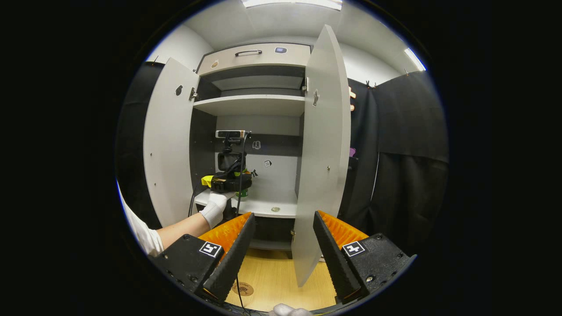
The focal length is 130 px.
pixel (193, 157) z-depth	50.3cm.
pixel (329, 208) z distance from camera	19.9cm.
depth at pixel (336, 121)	18.5cm.
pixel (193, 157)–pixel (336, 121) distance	58.3cm.
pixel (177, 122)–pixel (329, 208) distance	56.9cm.
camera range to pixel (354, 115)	90.2cm.
